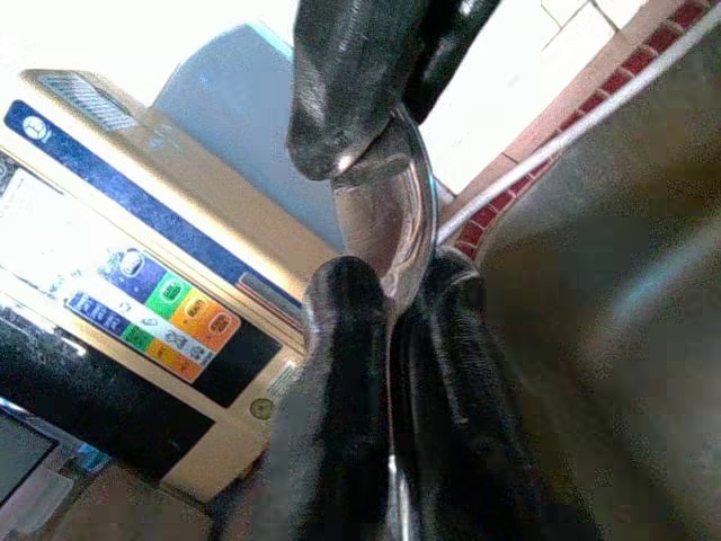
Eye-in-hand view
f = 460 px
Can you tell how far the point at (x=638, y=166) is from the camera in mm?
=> 330 mm
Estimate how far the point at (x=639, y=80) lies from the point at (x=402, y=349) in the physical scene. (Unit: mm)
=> 322 mm
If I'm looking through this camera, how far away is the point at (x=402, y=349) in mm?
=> 77 mm
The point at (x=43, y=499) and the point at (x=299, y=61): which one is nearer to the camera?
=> The point at (x=299, y=61)
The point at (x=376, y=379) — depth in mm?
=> 65 mm
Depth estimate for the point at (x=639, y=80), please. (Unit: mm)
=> 305 mm
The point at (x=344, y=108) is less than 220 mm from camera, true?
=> Yes
